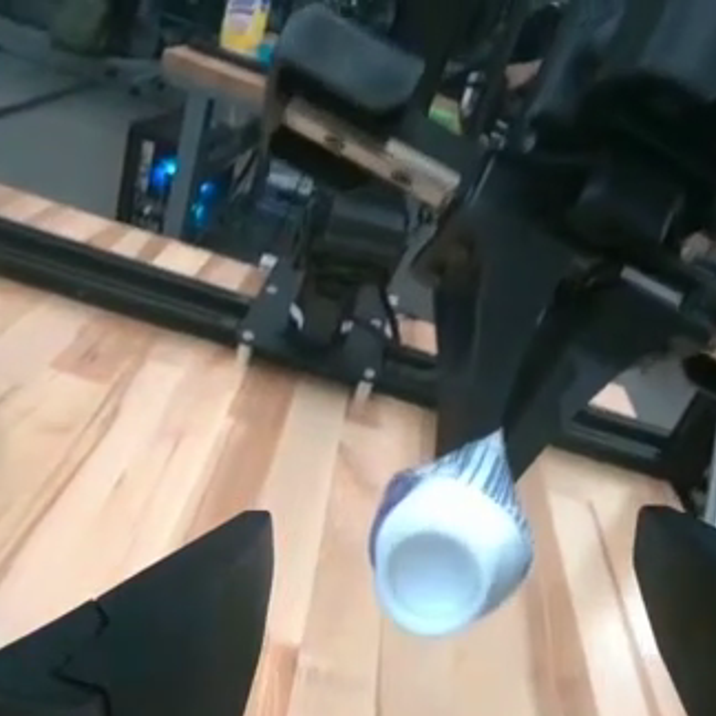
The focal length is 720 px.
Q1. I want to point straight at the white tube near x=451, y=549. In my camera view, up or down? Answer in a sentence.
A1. For the jaws to point directly at the white tube near x=451, y=549, the camera frame direction is down.

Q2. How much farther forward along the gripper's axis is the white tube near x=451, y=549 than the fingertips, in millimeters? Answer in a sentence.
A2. In the gripper's forward direction, the gap from the tips to the white tube near x=451, y=549 measures 15 mm.

